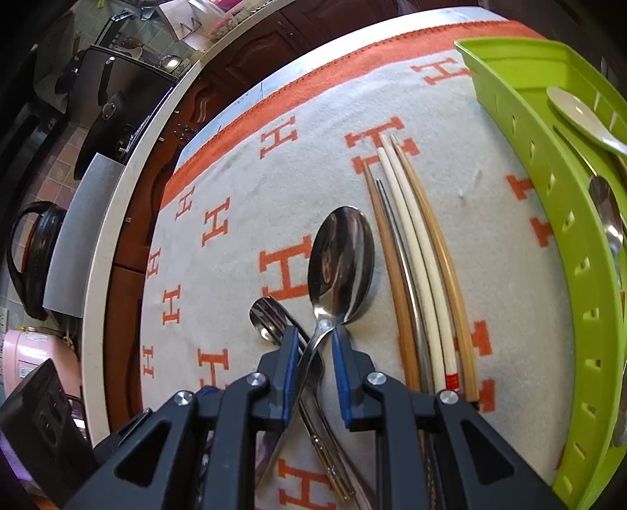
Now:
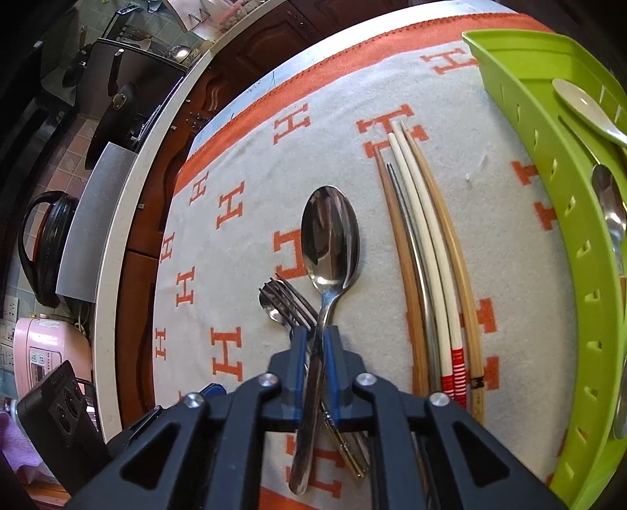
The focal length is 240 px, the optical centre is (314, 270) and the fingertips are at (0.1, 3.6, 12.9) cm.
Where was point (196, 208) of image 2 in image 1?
[182, 224]
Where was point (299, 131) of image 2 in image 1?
[286, 145]
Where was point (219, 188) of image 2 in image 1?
[205, 204]
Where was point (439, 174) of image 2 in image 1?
[431, 191]
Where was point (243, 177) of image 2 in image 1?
[229, 192]
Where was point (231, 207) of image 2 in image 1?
[216, 224]
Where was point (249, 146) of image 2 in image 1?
[236, 160]
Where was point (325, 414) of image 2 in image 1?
[313, 437]
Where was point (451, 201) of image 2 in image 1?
[444, 219]
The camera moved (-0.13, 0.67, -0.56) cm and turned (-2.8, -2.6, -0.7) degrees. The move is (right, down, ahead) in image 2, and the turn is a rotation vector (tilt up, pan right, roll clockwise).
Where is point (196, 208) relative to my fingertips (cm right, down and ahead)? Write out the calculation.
Match in image 1: (182, 224)
Lens distortion: too large to triangulate
Estimated depth ~ 29.5 cm
Right of the camera ~ -16.2 cm
Down from the camera ~ -8.6 cm
From the fingertips = (right, down, depth) - fingertips = (-16.2, -8.6, 29.5) - (0.1, 3.6, 12.9) = (-16.3, -12.2, 16.6) cm
Between the fingers? no
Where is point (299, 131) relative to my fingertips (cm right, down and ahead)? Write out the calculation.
Match in image 1: (286, 145)
Lens distortion: too large to triangulate
Estimated depth ~ 20.4 cm
Right of the camera ~ -1.4 cm
Down from the camera ~ -13.5 cm
From the fingertips = (right, down, depth) - fingertips = (-1.4, -13.5, 20.4) - (0.1, 3.6, 12.9) = (-1.5, -17.1, 7.5) cm
Between the fingers? no
